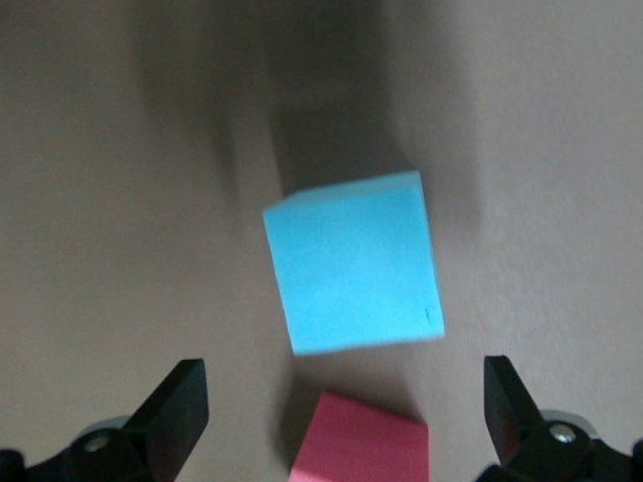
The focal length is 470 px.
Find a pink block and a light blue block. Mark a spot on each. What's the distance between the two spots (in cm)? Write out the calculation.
Pink block: at (356, 442), depth ≈ 22.1 cm
Light blue block: at (348, 243), depth ≈ 17.7 cm
Gap across the image ≈ 9.9 cm
Depth gap = 22.1 - 17.7 = 4.4 cm
Total distance = √(gap across the image² + depth gap²) = √(9.9² + 4.4²) = 10.8 cm
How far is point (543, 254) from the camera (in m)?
0.230
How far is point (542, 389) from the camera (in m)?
0.239
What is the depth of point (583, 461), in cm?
9.5
